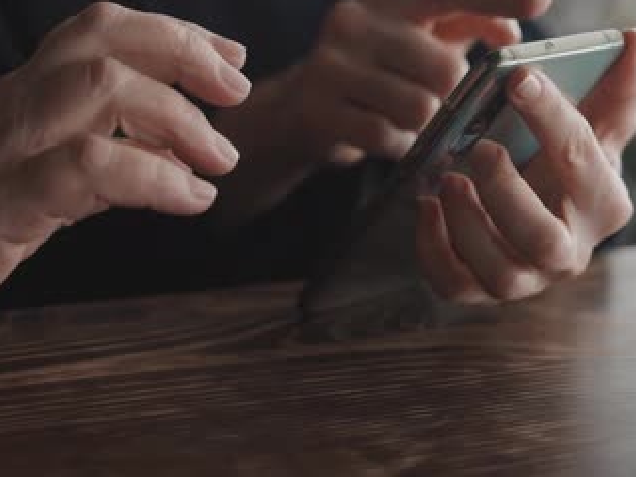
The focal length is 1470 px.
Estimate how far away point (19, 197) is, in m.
0.392
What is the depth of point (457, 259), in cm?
48.2
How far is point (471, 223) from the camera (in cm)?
46.6
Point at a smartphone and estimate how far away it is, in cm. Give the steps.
Position in the image: (439, 156)
Endpoints: (309, 314), (600, 31)
Span in the image = √((600 - 309)² + (314 - 31)²) = 406 px
True span ≈ 13.0 cm
Distance = focal length × true span / span in the image = 1470 × 13.0 / 406 = 47.1 cm
